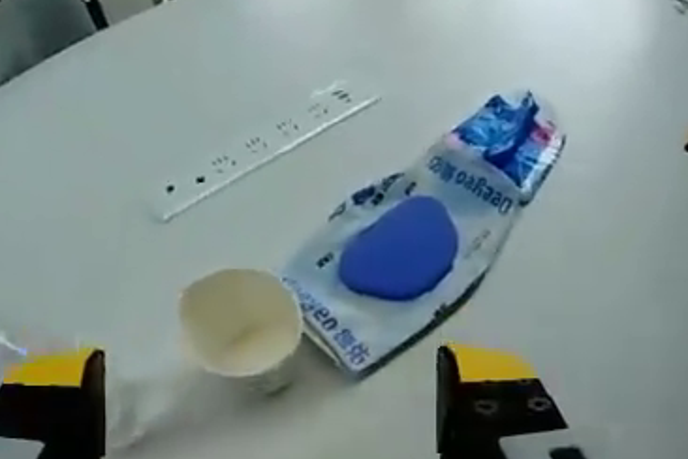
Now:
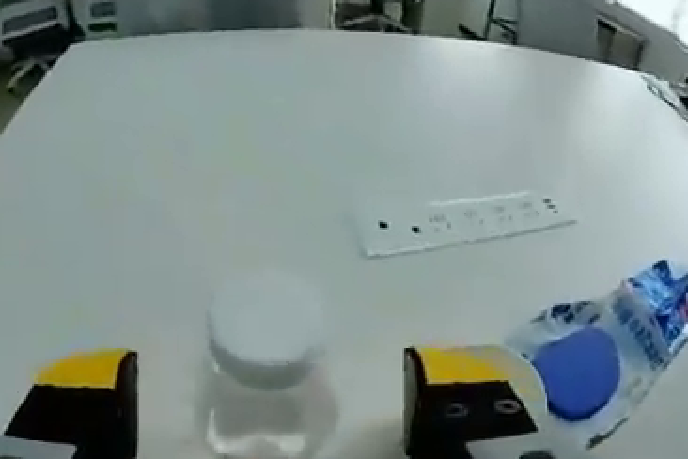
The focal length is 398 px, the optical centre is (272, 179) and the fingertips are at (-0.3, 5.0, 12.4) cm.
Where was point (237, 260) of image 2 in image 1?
[65, 271]
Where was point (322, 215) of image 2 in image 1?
[120, 203]
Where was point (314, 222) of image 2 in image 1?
[115, 212]
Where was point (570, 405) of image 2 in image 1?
[399, 286]
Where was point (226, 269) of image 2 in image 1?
[59, 283]
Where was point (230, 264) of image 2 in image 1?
[61, 277]
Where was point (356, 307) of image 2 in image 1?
[156, 272]
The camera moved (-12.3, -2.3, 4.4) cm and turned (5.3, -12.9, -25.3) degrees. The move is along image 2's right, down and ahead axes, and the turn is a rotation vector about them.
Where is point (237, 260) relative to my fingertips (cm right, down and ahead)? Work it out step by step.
In image 1: (65, 271)
Lens distortion: too large to triangulate
Depth by eye ≈ 33.0 cm
Right of the camera ≈ -2.9 cm
Down from the camera ≈ 6.9 cm
Offset = (right, down, depth) - fingertips = (-2.9, 6.9, 33.0) - (-0.3, 5.0, 12.4) = (-2.6, 1.9, 20.6) cm
Is that point where the fingertips would close? no
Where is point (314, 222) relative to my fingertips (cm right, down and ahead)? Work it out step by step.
In image 1: (115, 212)
Lens distortion: too large to triangulate
Depth by eye ≈ 36.6 cm
Right of the camera ≈ 4.0 cm
Down from the camera ≈ 4.1 cm
Offset = (right, down, depth) - fingertips = (4.0, 4.1, 36.6) - (-0.3, 5.0, 12.4) = (4.3, -0.9, 24.2) cm
Is that point where the fingertips would close? no
